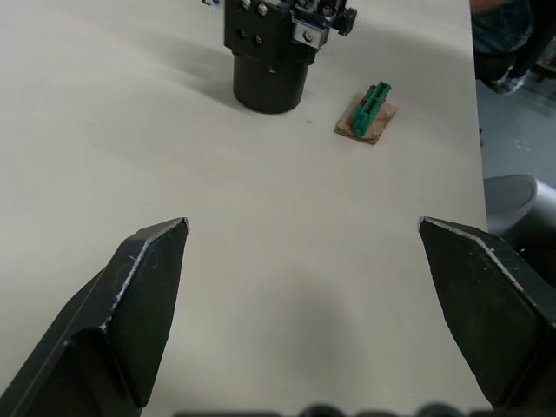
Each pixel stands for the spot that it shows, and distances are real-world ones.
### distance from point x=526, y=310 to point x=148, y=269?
Around 72 millimetres, point to point.

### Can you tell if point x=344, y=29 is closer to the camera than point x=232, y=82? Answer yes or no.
Yes.

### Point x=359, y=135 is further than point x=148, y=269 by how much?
148 millimetres, approximately.

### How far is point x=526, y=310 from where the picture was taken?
It's about 60 millimetres away.

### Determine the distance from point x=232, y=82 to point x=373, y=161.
My estimate is 111 millimetres.

